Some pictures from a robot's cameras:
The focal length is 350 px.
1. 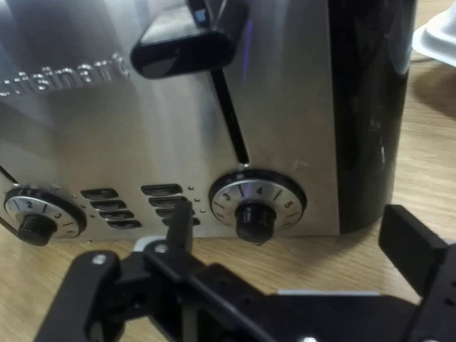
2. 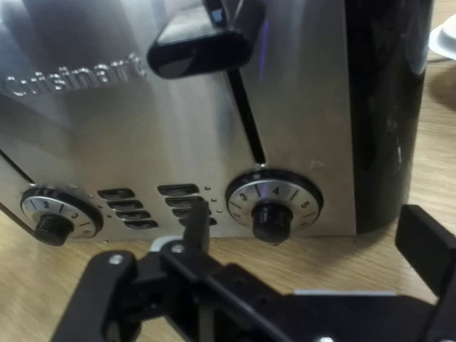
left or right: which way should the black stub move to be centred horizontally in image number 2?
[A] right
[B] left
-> A
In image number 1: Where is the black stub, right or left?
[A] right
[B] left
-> B
